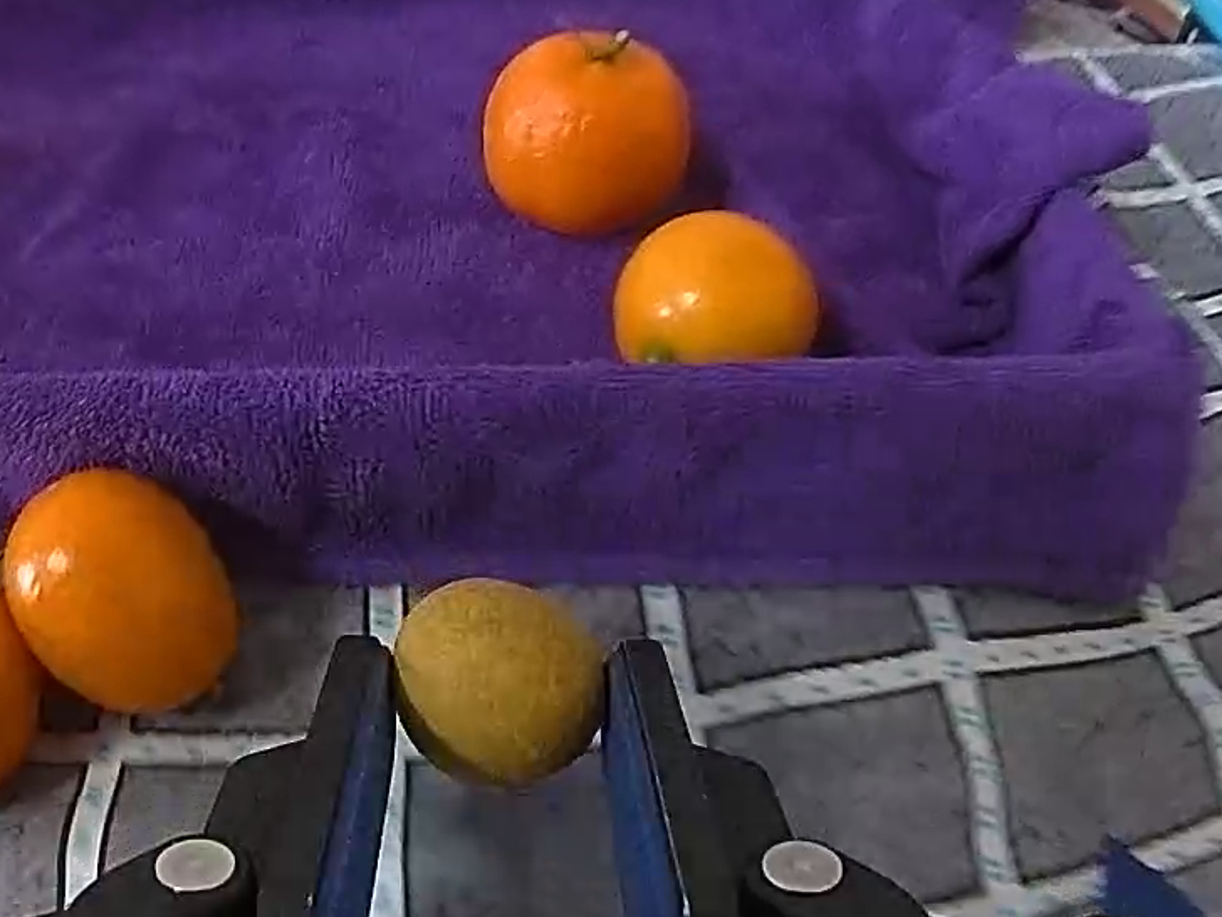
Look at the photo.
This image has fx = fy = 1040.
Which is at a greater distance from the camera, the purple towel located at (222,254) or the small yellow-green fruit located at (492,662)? The purple towel
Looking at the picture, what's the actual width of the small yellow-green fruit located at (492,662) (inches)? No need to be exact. Approx. 1 inch
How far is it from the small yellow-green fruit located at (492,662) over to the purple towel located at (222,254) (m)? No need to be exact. Approx. 0.13 meters
